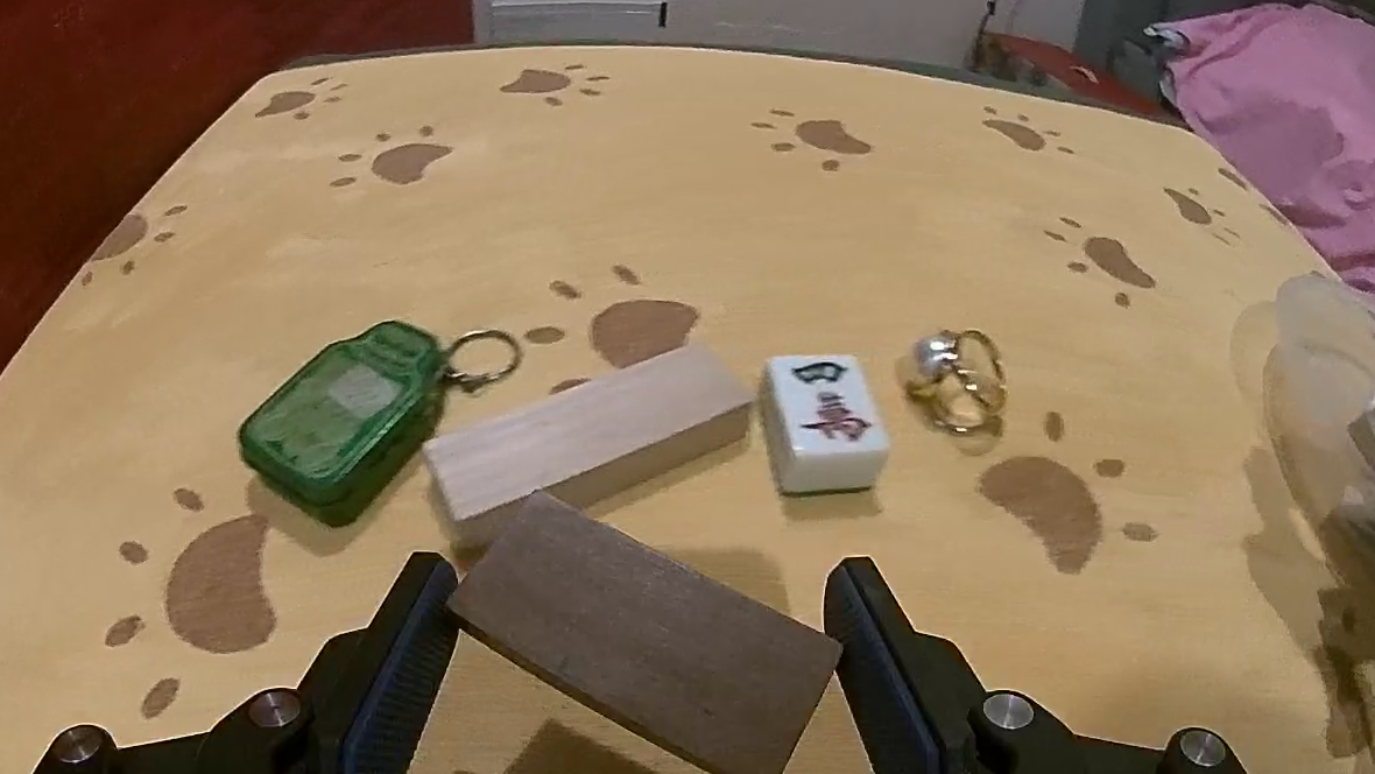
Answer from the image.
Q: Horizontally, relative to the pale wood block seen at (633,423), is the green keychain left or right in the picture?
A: Left
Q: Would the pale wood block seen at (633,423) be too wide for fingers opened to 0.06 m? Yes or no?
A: No
